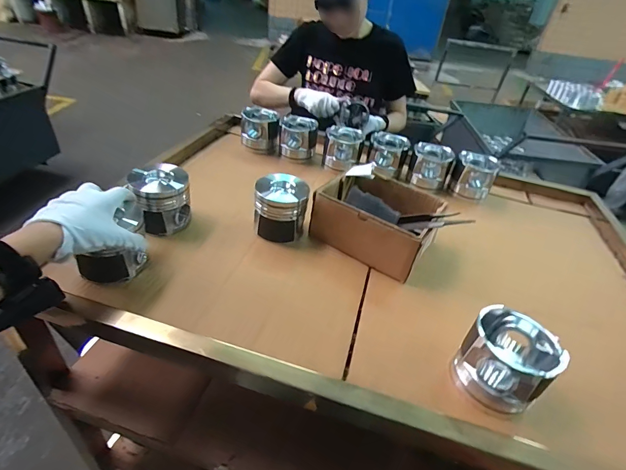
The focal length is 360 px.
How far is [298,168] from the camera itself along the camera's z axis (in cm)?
92.4

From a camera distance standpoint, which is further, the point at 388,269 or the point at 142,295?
the point at 388,269

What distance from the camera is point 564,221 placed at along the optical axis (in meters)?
0.803

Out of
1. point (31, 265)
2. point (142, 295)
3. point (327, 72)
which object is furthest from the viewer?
point (327, 72)

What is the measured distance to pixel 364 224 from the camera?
0.567 meters

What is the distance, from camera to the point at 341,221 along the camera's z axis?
59.2 cm

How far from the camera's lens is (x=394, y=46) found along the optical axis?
1.207 meters

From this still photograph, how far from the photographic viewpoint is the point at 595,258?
0.687m

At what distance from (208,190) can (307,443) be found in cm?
54.8

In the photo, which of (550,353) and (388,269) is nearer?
(550,353)

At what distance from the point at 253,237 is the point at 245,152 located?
367mm

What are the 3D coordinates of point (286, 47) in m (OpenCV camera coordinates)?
(-0.094, -0.660, 1.251)

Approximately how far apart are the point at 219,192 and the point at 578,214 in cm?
84.0

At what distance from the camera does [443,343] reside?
0.497 m

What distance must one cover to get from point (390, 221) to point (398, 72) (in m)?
0.880

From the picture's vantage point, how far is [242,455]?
532 mm

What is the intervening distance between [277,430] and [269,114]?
2.361ft

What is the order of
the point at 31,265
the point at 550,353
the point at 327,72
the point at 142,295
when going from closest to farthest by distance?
the point at 31,265 → the point at 550,353 → the point at 142,295 → the point at 327,72

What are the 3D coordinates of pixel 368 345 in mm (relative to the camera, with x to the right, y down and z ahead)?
(75, 150, 481)

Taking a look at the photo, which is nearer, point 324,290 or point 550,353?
point 550,353

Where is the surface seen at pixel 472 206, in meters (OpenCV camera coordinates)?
(0.367, -0.066, 0.817)

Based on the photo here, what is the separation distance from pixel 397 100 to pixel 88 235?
117.1cm

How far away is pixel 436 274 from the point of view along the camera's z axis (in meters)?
0.600
